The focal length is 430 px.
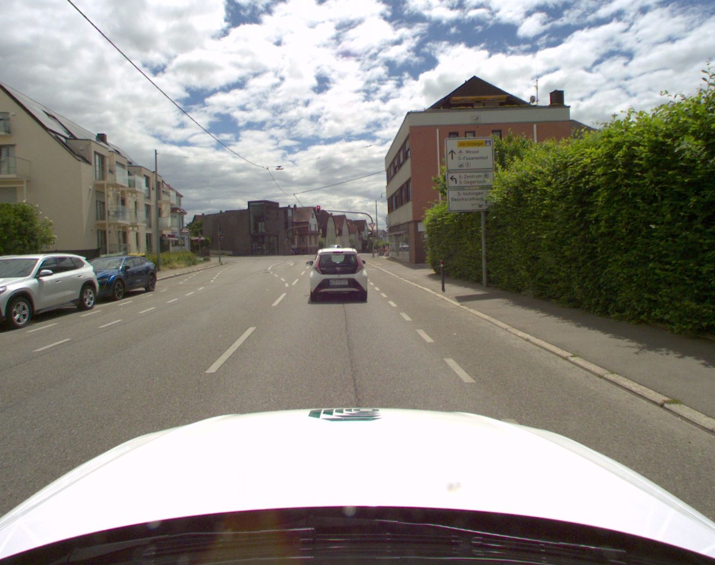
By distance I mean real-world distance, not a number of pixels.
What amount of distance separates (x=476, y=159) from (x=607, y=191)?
6666 mm

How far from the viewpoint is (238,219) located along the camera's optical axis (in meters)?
77.6

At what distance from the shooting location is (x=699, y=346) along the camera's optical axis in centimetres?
576

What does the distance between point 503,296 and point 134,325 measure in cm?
884

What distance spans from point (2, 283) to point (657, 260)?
41.1ft

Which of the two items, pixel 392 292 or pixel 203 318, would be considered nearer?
pixel 203 318

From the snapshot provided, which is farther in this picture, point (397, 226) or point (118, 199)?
point (397, 226)

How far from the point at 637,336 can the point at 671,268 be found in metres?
1.14

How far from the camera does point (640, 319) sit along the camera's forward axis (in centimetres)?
737

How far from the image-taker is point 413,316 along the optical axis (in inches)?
360

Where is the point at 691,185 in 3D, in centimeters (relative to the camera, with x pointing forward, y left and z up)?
(580, -438, 128)

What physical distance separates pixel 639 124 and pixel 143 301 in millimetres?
13543

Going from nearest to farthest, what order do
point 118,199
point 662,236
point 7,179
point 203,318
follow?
1. point 662,236
2. point 203,318
3. point 7,179
4. point 118,199

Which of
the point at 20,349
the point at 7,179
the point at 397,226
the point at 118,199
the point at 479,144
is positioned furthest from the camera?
the point at 397,226

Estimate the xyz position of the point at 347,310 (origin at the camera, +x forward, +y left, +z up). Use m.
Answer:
(10.00, 0.25, -0.61)

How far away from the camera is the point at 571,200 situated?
818 centimetres

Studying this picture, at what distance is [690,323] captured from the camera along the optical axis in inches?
247

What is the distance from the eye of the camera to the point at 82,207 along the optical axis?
27.2 meters

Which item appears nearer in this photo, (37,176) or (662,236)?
(662,236)

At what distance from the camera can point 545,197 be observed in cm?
844

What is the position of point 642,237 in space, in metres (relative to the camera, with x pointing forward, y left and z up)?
(6.75, -4.33, 0.69)

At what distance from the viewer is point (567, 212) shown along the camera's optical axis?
8.30 meters

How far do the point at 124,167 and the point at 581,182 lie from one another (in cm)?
3636
